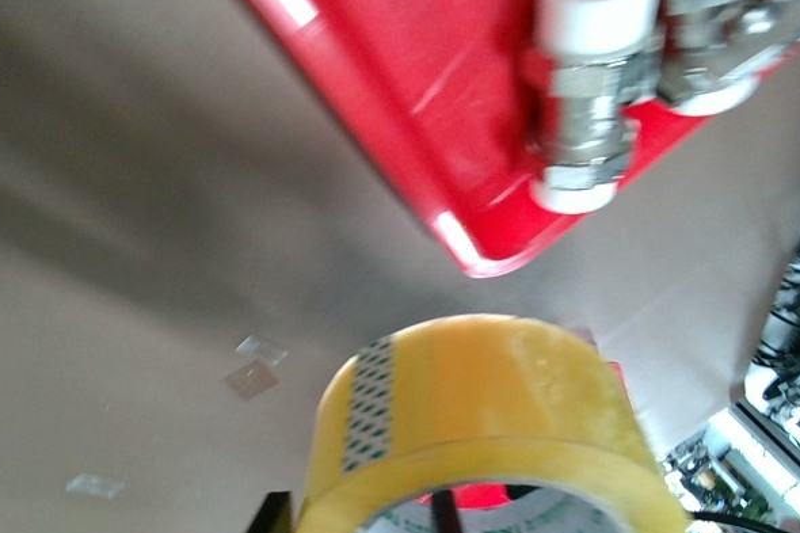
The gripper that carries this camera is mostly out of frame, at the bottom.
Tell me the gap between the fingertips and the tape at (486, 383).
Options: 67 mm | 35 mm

67 mm

